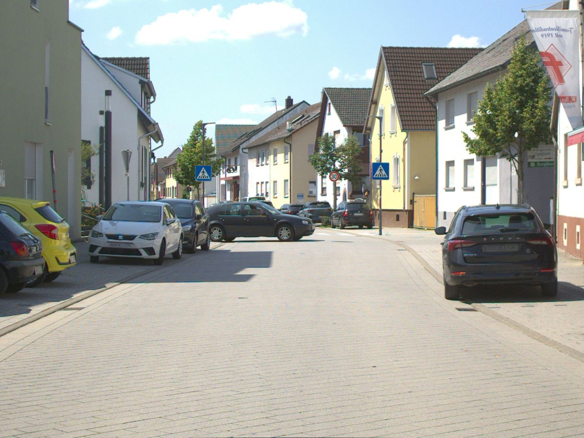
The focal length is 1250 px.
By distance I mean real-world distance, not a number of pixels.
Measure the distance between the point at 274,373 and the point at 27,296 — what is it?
9.49 meters

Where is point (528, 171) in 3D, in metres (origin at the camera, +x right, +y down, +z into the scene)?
(7.93, -1.58, 41.97)

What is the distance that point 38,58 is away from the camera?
32.9 metres

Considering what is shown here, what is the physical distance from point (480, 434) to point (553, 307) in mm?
10625

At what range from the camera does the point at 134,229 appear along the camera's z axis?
94.1ft

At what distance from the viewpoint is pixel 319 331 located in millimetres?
14129

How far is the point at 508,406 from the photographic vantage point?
363 inches

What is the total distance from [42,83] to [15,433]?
26298 millimetres

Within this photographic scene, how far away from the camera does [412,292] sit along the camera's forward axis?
69.6 ft

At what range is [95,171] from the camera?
4364cm

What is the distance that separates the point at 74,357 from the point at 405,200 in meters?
56.8

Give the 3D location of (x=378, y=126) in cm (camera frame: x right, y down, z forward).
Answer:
(507, -534, 7304)

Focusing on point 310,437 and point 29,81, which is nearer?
point 310,437

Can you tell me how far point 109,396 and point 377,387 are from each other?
2.13 meters

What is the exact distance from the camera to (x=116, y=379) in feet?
34.2

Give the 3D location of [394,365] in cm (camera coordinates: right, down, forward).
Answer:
(92, 132, 1133)

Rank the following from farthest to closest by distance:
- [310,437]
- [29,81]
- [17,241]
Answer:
[29,81], [17,241], [310,437]

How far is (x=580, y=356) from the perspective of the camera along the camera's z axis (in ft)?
41.2

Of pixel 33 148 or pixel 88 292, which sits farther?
pixel 33 148

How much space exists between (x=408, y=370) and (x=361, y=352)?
1480 millimetres

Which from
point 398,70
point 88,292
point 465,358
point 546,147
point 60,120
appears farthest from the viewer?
point 398,70

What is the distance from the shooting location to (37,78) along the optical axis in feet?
108

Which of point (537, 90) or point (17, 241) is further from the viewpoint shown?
point (537, 90)
